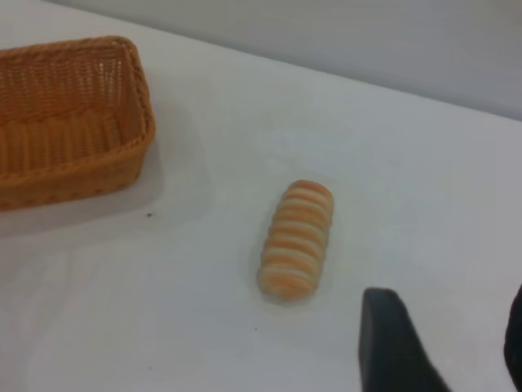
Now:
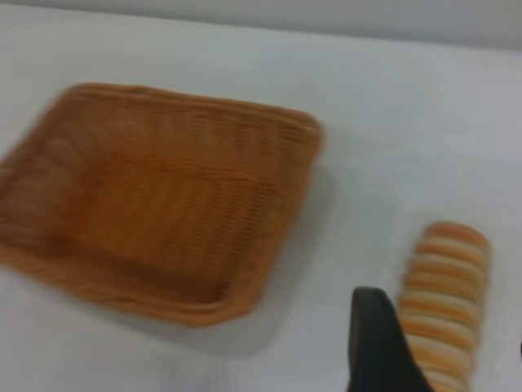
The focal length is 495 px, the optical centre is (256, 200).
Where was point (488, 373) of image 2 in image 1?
[329, 281]
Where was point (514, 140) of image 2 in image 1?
[351, 136]
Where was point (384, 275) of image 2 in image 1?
[259, 219]
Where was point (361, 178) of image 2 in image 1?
[243, 152]
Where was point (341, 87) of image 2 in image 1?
[228, 87]
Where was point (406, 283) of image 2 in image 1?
[276, 219]
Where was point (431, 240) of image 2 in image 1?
[294, 190]
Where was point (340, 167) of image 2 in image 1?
[227, 144]
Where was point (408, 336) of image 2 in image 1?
[277, 249]
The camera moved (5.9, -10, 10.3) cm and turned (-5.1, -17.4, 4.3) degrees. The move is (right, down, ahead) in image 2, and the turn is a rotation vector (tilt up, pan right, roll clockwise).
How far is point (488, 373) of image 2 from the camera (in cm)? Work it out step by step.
Same point in image 1: (329, 281)
Lens distortion: small
Corrected for the turn = (329, 281) rotated by (5.1, 17.4, -4.3) degrees = (498, 230)
Shift in y = 230 - 373 = -143 px
Pixels from centre = 230 - 200 = 30 px
Depth = (focal length · move down - pixels from centre · move ahead) / shift = (495 · (-10) - 30 · 10.3) / (-143) = (-4950 - 309) / (-143) = -5259 / (-143) = 36.8 cm
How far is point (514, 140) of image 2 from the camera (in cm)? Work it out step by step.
Same point in image 1: (351, 136)
Lens distortion: small
Corrected for the turn = (351, 136) rotated by (5.1, 17.4, -4.3) degrees = (518, 66)
Shift in y = 66 - 140 = -74 px
Pixels from centre = 66 - 200 = -134 px
Depth = (focal length · move down - pixels from centre · move ahead) / shift = (495 · (-10) - (-134) · 10.3) / (-74) = (-4950 - (-1380.2)) / (-74) = -3569.8 / (-74) = 48.2 cm
